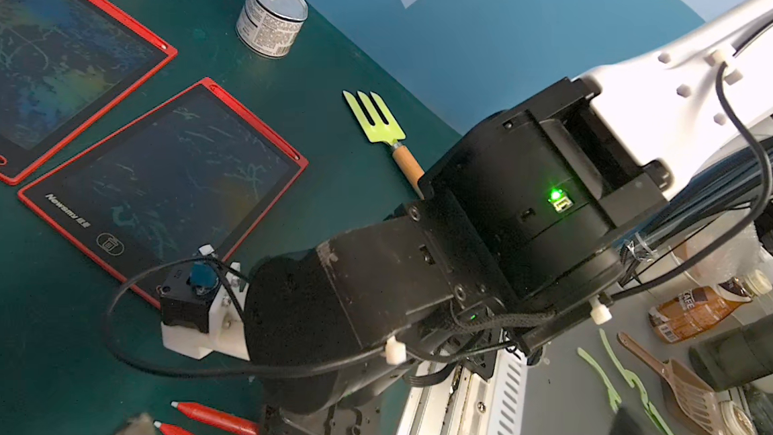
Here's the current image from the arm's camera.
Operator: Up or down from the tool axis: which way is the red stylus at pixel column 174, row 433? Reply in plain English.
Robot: Go down.
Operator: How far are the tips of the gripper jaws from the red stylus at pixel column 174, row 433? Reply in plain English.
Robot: Looks like 10.5 in.
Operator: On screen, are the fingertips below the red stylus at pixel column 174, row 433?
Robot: No.
